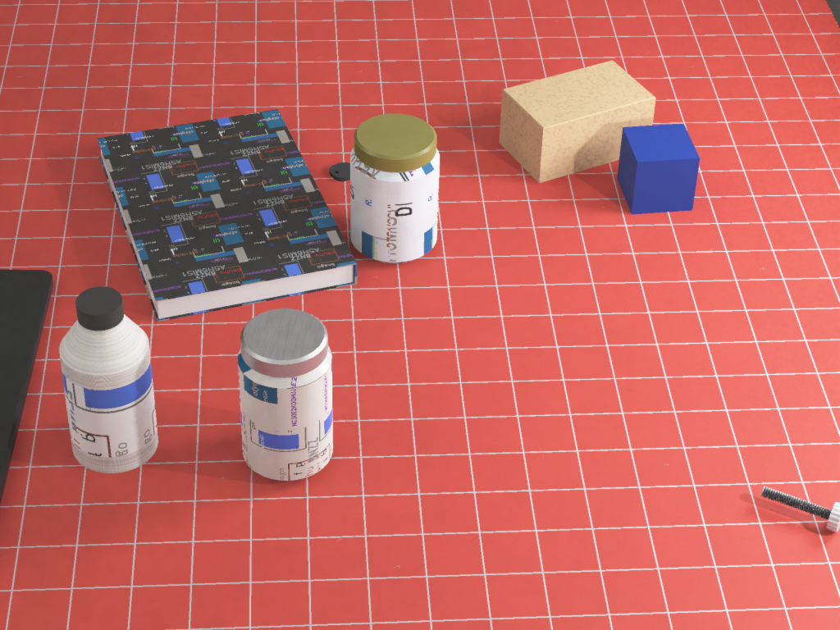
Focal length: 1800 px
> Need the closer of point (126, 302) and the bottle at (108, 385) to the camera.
the bottle at (108, 385)
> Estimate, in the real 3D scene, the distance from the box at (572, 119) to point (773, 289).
0.22 m
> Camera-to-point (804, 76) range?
1.64 m
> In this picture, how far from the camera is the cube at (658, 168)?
1.44 m
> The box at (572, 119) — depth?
1.47 m
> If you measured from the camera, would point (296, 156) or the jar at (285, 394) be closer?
the jar at (285, 394)
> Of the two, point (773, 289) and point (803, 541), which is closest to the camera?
point (803, 541)
